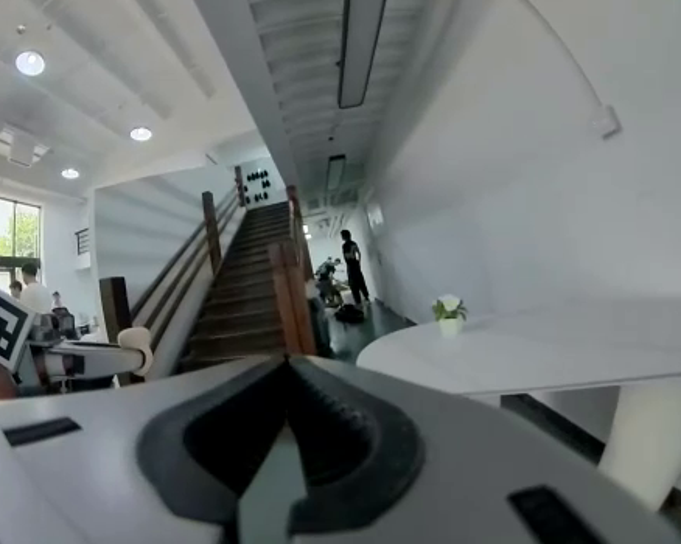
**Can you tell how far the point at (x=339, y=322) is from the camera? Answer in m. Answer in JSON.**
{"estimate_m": 4.23}

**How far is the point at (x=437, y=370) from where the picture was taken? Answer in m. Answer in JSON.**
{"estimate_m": 0.67}

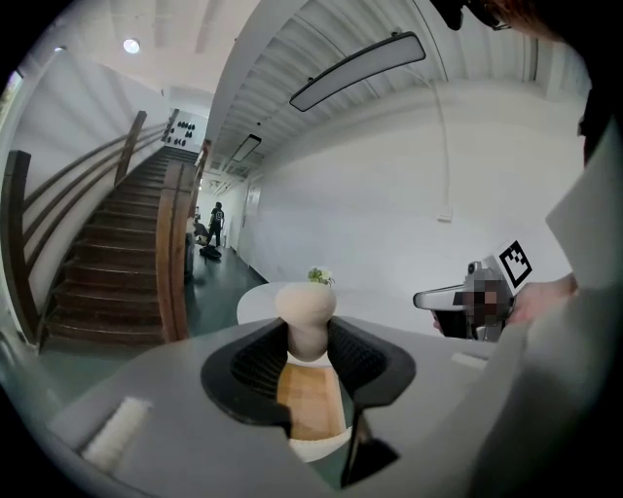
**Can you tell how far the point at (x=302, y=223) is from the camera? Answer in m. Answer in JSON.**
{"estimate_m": 1.84}

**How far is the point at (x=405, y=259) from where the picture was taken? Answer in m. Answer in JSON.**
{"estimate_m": 0.95}

